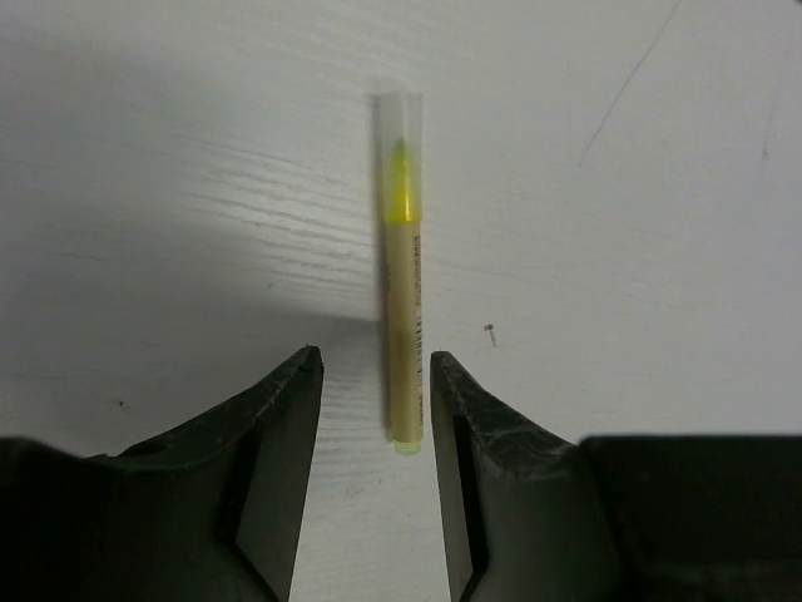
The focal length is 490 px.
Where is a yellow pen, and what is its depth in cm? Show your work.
Position in the image: (401, 301)
Endpoints: (400, 92), (400, 452)
Size in pixels = 452 - 92 = 360 px
Real size ≈ 11.9 cm
Depth = focal length * real size / size in pixels = 490 * 11.9 / 360 = 16.2 cm
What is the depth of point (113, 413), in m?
0.137
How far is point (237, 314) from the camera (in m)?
0.146
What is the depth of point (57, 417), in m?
0.132
